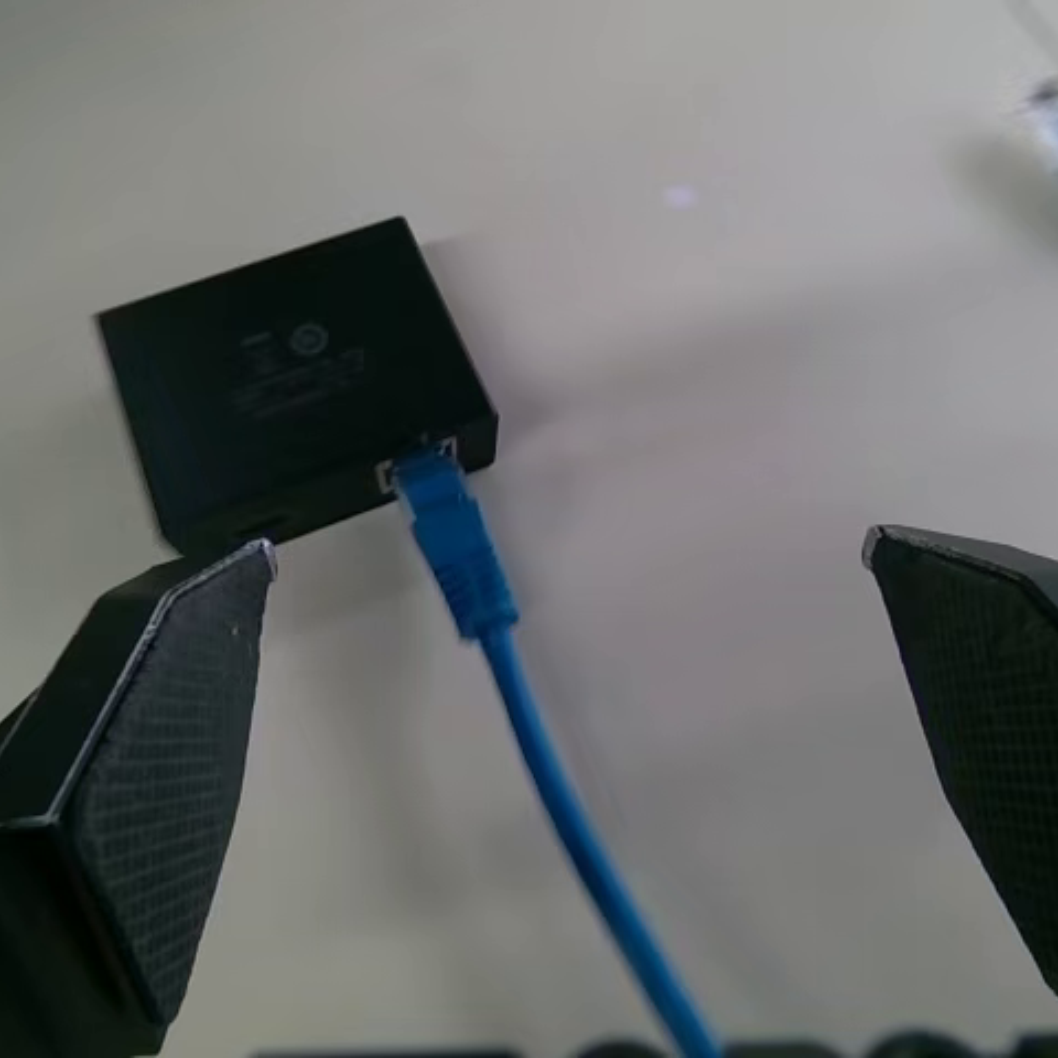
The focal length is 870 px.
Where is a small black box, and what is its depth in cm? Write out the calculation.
Location: (276, 375)
Opposite edges: (136, 444), (459, 340)
Size in the image = √((459 − 136)² + (444 − 340)²) = 339 px
Real size ≈ 5.5 cm
Depth = focal length × real size ÷ size in the image = 870 × 5.5 ÷ 339 = 14.1 cm
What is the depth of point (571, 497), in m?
0.15
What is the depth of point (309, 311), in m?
0.15
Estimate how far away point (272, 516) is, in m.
0.14
